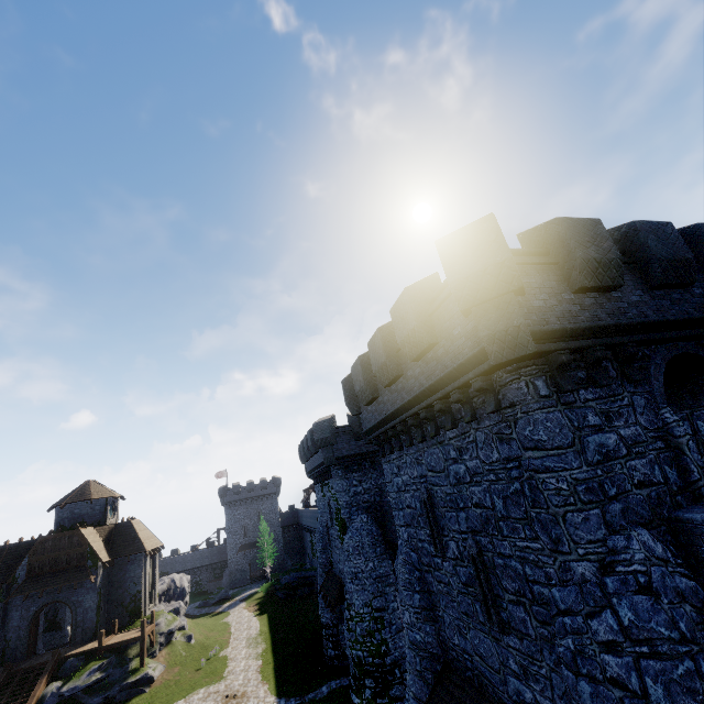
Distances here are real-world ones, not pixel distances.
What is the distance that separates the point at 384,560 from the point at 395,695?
6463mm

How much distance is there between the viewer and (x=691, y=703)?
16.6 feet

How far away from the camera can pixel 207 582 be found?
64625 millimetres

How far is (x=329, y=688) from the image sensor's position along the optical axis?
23.7 meters

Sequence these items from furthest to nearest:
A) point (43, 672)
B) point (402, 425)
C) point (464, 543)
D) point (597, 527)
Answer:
1. point (43, 672)
2. point (402, 425)
3. point (464, 543)
4. point (597, 527)

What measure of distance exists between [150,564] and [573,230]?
46565 mm

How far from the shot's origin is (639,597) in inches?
226

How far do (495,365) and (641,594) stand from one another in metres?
4.41

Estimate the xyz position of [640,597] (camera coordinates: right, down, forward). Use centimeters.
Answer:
(471, 401, 574)

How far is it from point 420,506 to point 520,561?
15.6ft

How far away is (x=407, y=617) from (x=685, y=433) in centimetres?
1087

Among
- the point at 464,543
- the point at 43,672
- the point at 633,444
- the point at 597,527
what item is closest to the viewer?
the point at 597,527

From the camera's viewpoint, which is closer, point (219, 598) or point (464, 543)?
point (464, 543)

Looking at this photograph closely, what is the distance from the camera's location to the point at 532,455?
7.26 metres

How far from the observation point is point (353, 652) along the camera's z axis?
68.2 feet

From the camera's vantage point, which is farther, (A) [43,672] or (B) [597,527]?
(A) [43,672]

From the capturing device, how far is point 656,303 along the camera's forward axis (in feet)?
28.5

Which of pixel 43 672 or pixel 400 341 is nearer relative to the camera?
pixel 400 341

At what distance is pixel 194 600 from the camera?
57.7 metres

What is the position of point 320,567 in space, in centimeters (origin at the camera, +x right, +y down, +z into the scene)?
(-267, 1831, 2997)

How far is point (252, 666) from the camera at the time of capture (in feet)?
94.5

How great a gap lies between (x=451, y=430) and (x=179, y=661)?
3764 centimetres

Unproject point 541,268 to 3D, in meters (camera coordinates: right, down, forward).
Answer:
(4.39, -1.92, 8.15)
